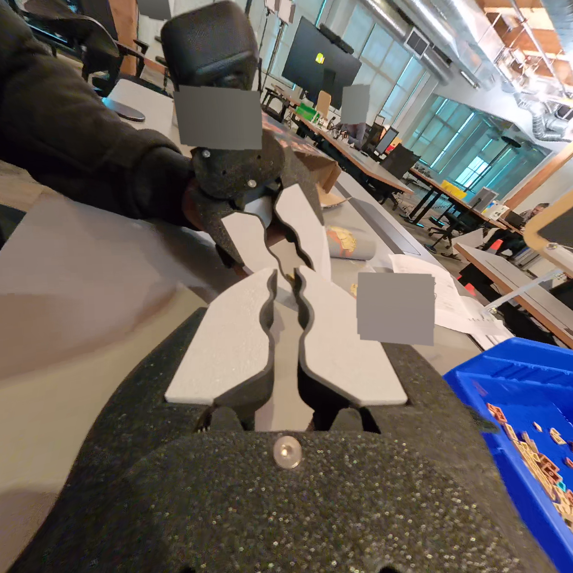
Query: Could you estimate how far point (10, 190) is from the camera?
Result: Somewhere near 125cm.
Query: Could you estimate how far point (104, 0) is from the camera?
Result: Somewhere near 152cm.
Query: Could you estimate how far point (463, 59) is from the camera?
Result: Somewhere near 471cm.
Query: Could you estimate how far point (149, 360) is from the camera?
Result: Somewhere near 7cm.
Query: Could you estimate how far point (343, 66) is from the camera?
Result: Somewhere near 440cm.
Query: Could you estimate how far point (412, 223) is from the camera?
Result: Somewhere near 474cm.
